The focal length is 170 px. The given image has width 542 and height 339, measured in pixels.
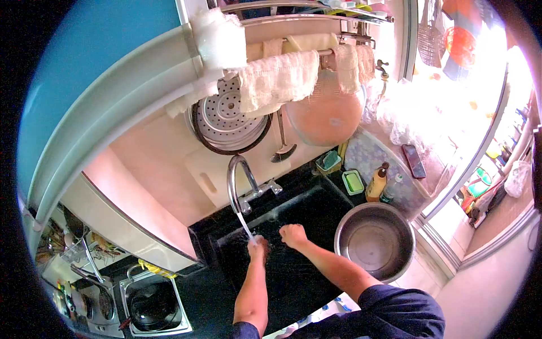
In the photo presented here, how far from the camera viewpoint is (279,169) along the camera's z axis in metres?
0.75

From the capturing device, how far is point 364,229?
2.042ft

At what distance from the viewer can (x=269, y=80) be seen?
33.1 centimetres

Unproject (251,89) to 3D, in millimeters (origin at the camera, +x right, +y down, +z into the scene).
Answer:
(-62, -166, 328)

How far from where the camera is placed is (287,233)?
588 mm

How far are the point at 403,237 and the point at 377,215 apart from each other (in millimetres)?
155

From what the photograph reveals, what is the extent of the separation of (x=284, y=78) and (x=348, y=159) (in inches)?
26.29

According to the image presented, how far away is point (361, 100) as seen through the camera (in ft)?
1.62

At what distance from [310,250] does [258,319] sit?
27.0 cm

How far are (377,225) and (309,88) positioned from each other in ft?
1.92

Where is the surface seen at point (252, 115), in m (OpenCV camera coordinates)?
(-0.070, -0.134, 0.410)

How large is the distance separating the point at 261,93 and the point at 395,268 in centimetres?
74.5

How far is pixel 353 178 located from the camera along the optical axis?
0.82 metres

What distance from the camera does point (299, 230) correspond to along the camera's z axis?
595mm

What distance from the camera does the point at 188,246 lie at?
0.60 m

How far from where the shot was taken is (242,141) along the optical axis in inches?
20.27

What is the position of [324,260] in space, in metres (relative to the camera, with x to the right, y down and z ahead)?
(0.127, 0.271, 0.452)

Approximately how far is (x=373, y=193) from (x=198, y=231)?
0.82 meters
